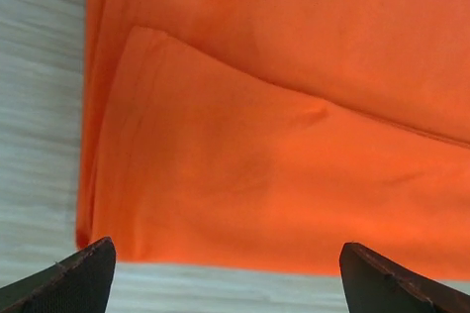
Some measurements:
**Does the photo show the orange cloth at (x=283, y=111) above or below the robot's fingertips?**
above

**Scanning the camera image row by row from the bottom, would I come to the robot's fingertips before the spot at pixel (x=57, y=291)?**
no

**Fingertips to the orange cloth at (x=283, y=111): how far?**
9.8 cm

